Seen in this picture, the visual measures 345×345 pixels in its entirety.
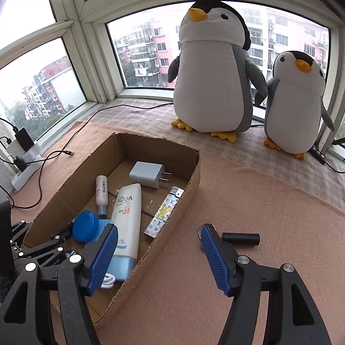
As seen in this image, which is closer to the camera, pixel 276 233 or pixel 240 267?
pixel 240 267

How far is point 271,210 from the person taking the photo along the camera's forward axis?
0.21 m

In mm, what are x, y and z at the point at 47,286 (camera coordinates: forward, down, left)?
(48, 56, 61)

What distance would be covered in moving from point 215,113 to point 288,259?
0.921 ft

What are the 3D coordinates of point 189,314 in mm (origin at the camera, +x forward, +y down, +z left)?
(138, 166, -24)

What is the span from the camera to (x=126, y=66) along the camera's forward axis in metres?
0.48

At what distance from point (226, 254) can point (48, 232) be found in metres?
0.26

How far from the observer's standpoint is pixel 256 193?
237 millimetres

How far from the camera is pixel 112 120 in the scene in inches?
17.53

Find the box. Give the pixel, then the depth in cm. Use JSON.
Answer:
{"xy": [179, 202], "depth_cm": 17.0}

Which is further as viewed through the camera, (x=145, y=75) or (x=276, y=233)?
(x=145, y=75)

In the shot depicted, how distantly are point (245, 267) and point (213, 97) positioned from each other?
0.29 metres

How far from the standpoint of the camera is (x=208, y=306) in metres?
0.14

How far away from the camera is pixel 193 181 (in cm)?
19.5

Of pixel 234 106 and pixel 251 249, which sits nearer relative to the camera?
pixel 251 249

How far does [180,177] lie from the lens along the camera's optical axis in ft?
0.87

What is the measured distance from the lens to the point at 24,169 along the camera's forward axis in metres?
0.32

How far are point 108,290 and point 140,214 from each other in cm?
11.3
